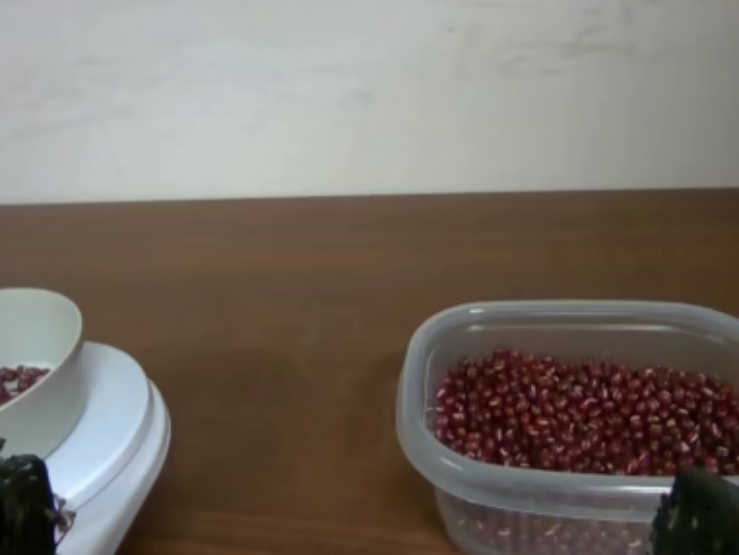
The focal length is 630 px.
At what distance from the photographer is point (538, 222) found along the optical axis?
556 millimetres

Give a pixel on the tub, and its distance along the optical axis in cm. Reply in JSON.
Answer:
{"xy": [615, 495], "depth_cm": 21.3}

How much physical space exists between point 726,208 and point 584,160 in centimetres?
12.8

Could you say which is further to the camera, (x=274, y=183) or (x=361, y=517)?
(x=274, y=183)

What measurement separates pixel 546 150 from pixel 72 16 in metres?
0.461

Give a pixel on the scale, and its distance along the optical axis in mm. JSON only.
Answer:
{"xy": [109, 449], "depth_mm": 300}

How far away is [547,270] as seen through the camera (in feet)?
1.583

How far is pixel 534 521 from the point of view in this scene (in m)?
0.239

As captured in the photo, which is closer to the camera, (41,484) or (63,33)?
(41,484)

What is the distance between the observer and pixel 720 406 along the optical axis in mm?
277

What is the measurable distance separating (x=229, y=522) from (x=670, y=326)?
23.0cm

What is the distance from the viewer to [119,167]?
2.130 feet

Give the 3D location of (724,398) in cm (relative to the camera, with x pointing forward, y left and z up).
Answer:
(28.0, -15.8, -5.4)

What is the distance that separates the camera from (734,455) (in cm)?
25.6

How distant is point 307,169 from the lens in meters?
0.627

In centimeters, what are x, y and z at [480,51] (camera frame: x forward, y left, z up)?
(55.4, -9.8, 20.1)

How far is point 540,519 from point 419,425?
0.056 m

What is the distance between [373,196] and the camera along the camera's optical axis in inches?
24.80

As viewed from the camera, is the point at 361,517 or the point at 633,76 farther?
the point at 633,76
